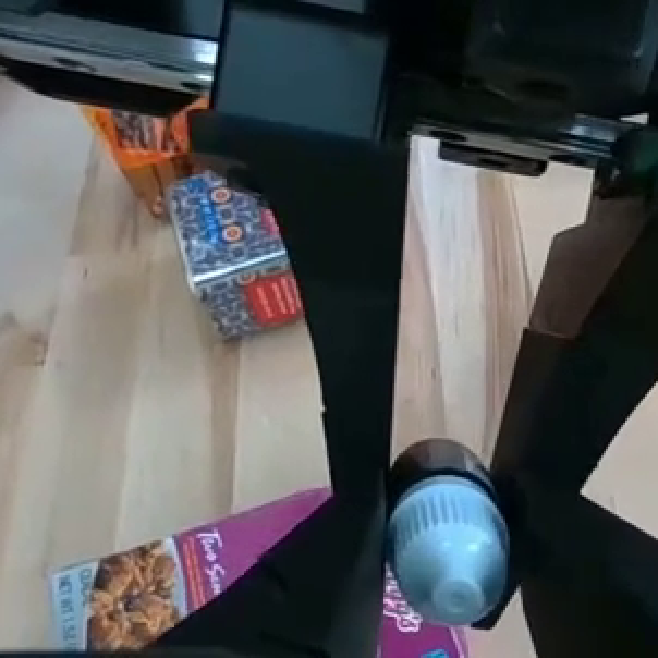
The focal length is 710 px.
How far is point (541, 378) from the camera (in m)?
0.116
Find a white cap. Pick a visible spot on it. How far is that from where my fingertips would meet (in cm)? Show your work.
Where the fingertips would meet: pixel (467, 509), depth ~ 10.9 cm
White cap: pixel (447, 530), depth ~ 9.6 cm
Ahead = object depth - fingertip depth = 9.6 - 10.9 = -1.3 cm
Right of the fingertips ~ -0.4 cm
Down from the fingertips ~ 0.1 cm
Total distance = sqrt(ahead**2 + right**2 + down**2) = sqrt((-1.3)**2 + (-0.4)**2 + 0.1**2) = 1.4 cm
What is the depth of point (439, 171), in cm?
35.9
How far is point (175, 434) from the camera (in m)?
0.297
